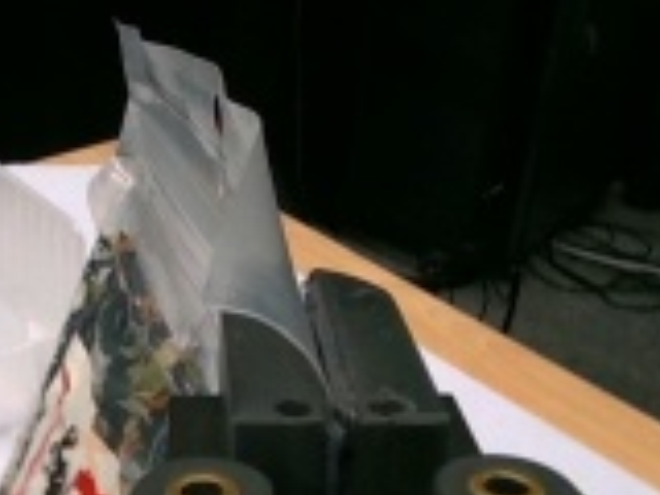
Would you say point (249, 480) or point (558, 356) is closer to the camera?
point (249, 480)

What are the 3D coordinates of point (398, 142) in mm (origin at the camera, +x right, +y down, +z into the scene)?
(132, -213, 1862)

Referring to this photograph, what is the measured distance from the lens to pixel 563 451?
18.12 inches

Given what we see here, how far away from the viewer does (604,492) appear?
1.430ft

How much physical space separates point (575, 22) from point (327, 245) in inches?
44.91

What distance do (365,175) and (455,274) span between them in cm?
28.5

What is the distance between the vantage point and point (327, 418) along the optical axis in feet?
0.268

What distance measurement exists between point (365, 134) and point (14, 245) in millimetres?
1467

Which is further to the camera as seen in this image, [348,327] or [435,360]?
[435,360]

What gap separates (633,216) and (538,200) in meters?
0.514

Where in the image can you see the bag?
(150,299)

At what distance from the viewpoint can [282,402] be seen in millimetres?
83

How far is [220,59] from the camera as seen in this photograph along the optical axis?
1.645m

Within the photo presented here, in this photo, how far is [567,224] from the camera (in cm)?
212.1

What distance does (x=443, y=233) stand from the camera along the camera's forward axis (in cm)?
187.1

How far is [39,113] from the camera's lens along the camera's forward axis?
150.6 centimetres

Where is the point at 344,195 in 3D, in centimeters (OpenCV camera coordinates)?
(2.6, -11.2, 198.7)

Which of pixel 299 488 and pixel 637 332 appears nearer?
pixel 299 488
